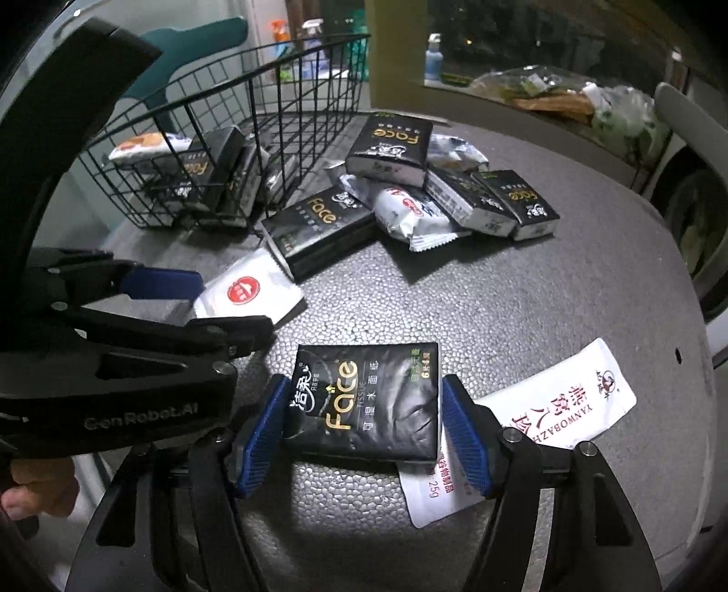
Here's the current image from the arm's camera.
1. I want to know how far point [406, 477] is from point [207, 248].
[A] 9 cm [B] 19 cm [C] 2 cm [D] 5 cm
B
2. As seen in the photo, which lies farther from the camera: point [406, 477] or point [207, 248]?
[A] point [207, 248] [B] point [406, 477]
A
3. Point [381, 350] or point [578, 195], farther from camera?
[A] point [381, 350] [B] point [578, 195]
B
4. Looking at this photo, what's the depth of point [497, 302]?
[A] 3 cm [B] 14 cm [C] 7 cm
B
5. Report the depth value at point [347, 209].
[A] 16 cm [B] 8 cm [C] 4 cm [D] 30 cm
A
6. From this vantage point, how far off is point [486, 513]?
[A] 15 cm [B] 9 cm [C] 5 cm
B
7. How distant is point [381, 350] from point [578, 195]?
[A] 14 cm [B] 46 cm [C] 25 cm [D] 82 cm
C
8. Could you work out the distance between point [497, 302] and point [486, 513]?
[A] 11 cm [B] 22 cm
A
